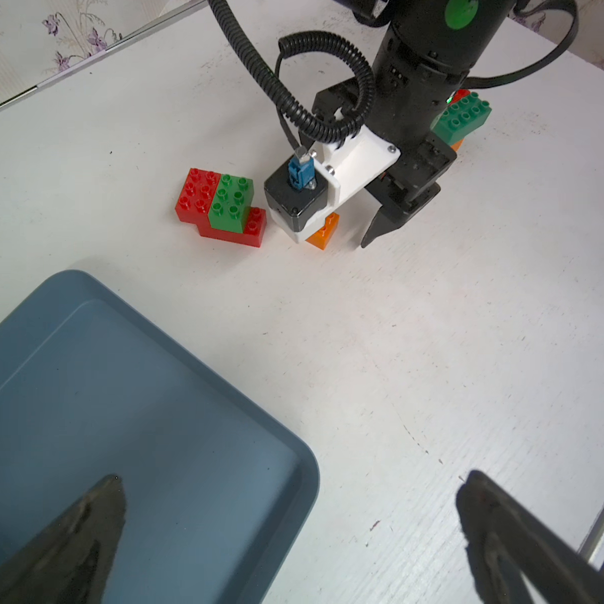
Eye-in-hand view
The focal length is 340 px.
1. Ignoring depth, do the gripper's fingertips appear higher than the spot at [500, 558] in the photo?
Yes.
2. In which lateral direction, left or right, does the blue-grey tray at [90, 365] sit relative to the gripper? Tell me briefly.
The blue-grey tray at [90, 365]? left.
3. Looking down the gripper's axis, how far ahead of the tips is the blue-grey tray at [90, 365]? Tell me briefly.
Estimated 0.177 metres.
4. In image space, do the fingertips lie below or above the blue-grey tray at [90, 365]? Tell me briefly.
In the photo, the fingertips are below the blue-grey tray at [90, 365].
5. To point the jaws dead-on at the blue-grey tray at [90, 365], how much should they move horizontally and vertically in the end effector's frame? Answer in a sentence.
Move 0.178 metres left and 0.096 metres down.
